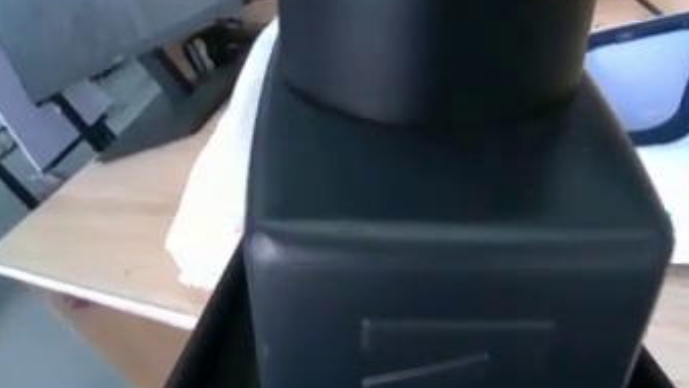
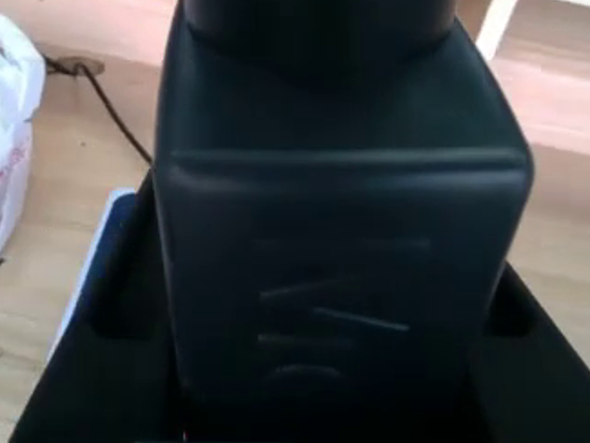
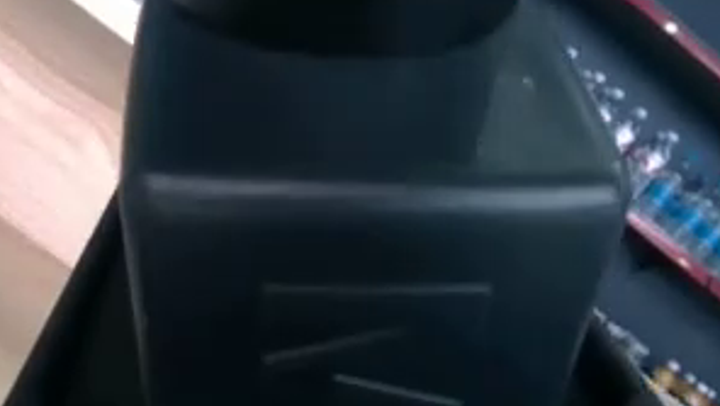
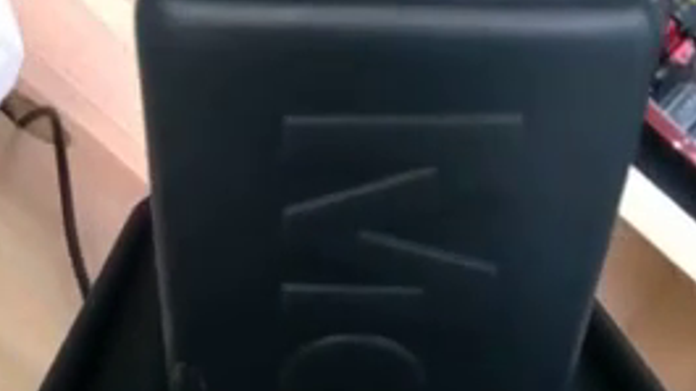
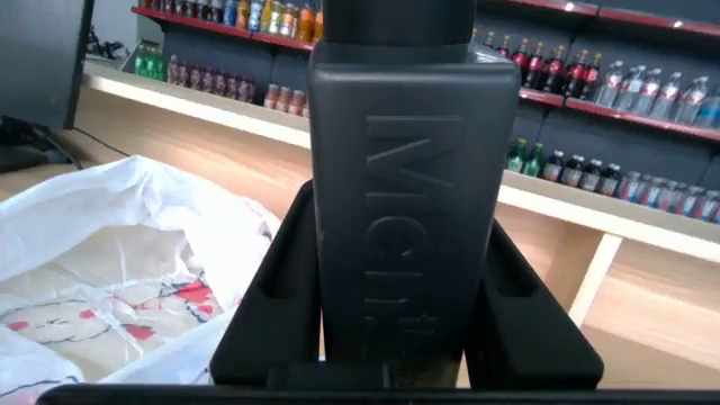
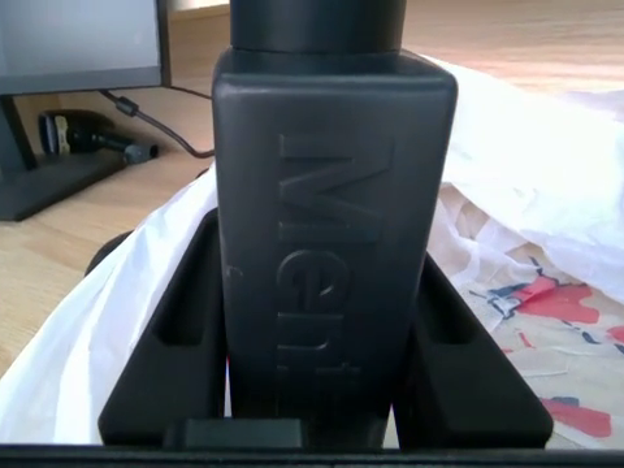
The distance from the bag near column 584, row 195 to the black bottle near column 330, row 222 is 208 mm.
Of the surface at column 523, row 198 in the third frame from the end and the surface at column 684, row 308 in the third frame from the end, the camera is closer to the surface at column 523, row 198 in the third frame from the end.
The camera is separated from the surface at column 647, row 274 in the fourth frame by 482 mm.
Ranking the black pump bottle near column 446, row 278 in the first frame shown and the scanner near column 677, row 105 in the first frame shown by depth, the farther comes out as the scanner.
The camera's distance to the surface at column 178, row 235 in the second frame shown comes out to 59 mm.
